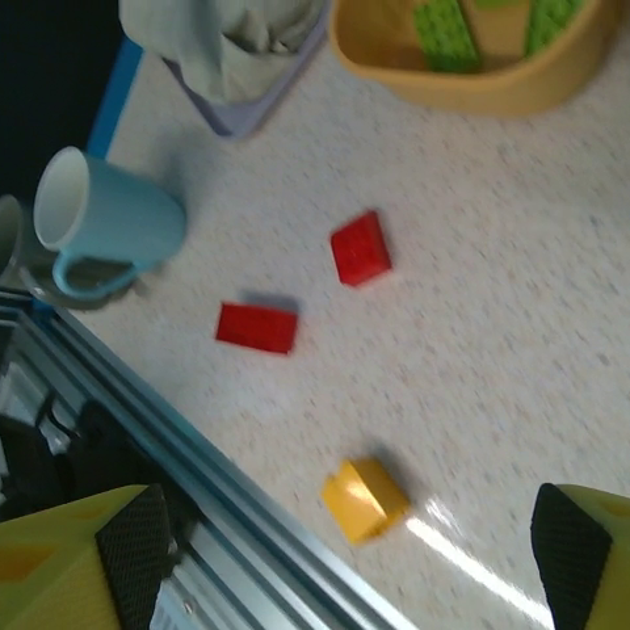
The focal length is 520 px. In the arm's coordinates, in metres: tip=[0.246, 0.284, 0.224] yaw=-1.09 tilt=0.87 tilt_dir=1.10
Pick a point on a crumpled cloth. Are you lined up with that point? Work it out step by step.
Crumpled cloth: at (229, 40)
Spot straight below the gripper: (582, 457)
Gap right in the picture ≈ -0.208 m
Gap up in the picture ≈ 0.308 m
Picture right, in the arm's axes = (cos(yaw), sin(yaw)) = (cos(-1.09), sin(-1.09)) = (0.462, -0.887)
Picture up, in the arm's axes = (-sin(yaw), cos(yaw)) = (0.887, 0.462)
Move = gap right × picture right + gap up × picture up = -0.208 × (0.462, -0.887) + 0.308 × (0.887, 0.462) = (0.177, 0.327) m
New position = tip + move = (0.246, 0.284) + (0.177, 0.327) = (0.423, 0.611) m
Distance to move = √(0.177² + 0.327²) = 0.372 m
Lined up (within 0.02 m)? 0.372 ≥ 0.02, so no
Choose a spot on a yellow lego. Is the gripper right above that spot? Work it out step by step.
Yellow lego: at (362, 499)
Spot straight below the gripper: (582, 457)
Gap right in the picture ≈ -0.114 m
Gap up in the picture ≈ -0.025 m
Picture right, in the arm's axes = (cos(yaw), sin(yaw)) = (cos(-1.09), sin(-1.09)) = (0.462, -0.887)
Picture up, in the arm's axes = (-sin(yaw), cos(yaw)) = (0.887, 0.462)
Move = gap right × picture right + gap up × picture up = -0.114 × (0.462, -0.887) + (-0.025) × (0.887, 0.462) = (-0.075, 0.090) m
New position = tip + move = (0.246, 0.284) + (-0.075, 0.090) = (0.171, 0.374) m
Distance to move = √((-0.075)² + 0.090²) = 0.117 m
Lined up (within 0.02 m)? 0.117 ≥ 0.02, so no
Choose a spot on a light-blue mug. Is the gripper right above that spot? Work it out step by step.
Light-blue mug: at (110, 218)
Spot straight below the gripper: (582, 457)
Gap right in the picture ≈ -0.317 m
Gap up in the picture ≈ 0.182 m
Picture right, in the arm's axes = (cos(yaw), sin(yaw)) = (cos(-1.09), sin(-1.09)) = (0.462, -0.887)
Picture up, in the arm's axes = (-sin(yaw), cos(yaw)) = (0.887, 0.462)
Move = gap right × picture right + gap up × picture up = -0.317 × (0.462, -0.887) + 0.182 × (0.887, 0.462) = (0.015, 0.365) m
New position = tip + move = (0.246, 0.284) + (0.015, 0.365) = (0.261, 0.649) m
Distance to move = √(0.015² + 0.365²) = 0.365 m
Lined up (within 0.02 m)? 0.365 ≥ 0.02, so no
